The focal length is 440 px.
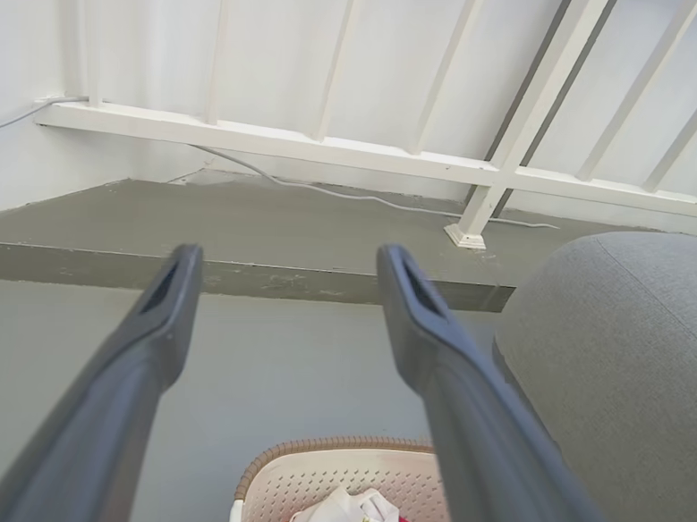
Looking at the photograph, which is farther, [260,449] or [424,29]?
[424,29]

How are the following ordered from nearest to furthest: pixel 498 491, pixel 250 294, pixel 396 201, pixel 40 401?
pixel 498 491 < pixel 40 401 < pixel 250 294 < pixel 396 201

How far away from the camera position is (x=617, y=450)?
20.78 inches

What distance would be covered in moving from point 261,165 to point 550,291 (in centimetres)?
62.3

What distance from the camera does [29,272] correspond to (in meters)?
0.635

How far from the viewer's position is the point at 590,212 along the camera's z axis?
4.233 feet

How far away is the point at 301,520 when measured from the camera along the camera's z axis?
0.456 metres

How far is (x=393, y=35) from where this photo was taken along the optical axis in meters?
0.885

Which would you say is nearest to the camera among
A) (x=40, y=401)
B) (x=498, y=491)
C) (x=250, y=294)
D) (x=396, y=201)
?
(x=498, y=491)

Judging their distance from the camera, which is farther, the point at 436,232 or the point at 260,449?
the point at 436,232

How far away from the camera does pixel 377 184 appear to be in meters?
1.087

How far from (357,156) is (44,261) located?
563 mm

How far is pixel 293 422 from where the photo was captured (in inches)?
24.60

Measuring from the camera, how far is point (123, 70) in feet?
2.296

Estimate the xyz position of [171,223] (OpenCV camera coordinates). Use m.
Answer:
(-0.323, -0.067, 0.761)

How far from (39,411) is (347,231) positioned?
0.619m

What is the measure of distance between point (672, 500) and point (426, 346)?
0.532 metres

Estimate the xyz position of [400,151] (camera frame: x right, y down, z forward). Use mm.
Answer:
(96, -209, 848)

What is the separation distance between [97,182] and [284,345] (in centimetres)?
48.2

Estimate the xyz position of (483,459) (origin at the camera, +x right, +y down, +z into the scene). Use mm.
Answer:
(19, 29, 68)

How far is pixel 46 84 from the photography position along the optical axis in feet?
1.953

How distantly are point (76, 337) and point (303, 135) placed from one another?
1.651 ft

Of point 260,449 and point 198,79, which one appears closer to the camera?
point 260,449
